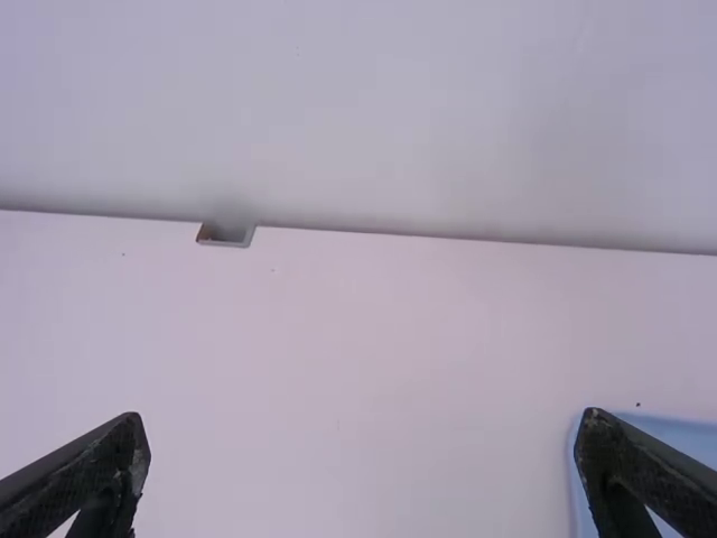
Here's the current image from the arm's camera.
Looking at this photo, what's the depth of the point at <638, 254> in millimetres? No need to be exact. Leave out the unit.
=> 444
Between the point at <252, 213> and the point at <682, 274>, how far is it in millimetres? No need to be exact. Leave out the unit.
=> 460
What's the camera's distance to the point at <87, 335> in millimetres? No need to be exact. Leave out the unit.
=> 436
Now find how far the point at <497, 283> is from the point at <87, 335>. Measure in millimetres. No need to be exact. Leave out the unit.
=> 413
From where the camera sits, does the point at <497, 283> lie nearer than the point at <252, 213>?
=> yep
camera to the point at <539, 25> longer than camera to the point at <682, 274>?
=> nope
